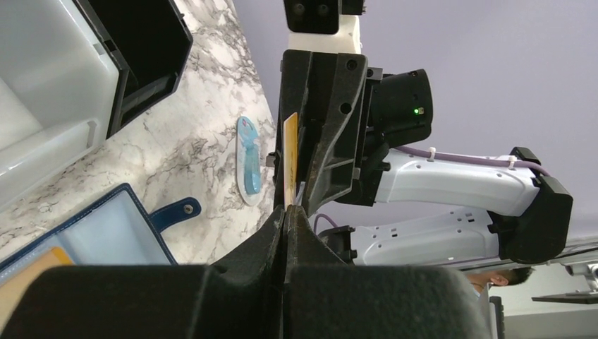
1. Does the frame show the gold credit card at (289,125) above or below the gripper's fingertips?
Above.
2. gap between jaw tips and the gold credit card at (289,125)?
5.3 centimeters.
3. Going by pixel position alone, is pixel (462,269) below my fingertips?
Yes.
